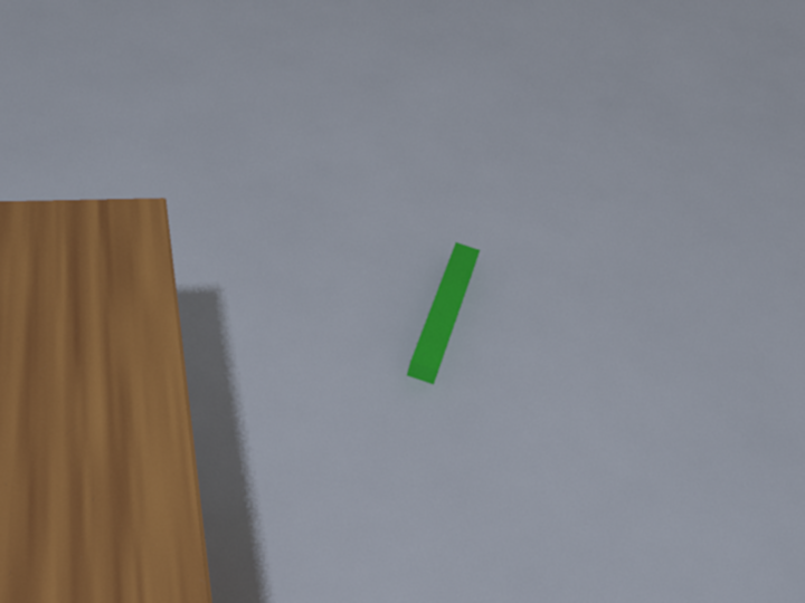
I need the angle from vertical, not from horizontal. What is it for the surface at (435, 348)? roughly 90 deg
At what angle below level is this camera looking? roughly 45 deg
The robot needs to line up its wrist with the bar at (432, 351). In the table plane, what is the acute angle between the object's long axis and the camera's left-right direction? roughly 74 deg
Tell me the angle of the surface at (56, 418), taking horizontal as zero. roughly 0 deg
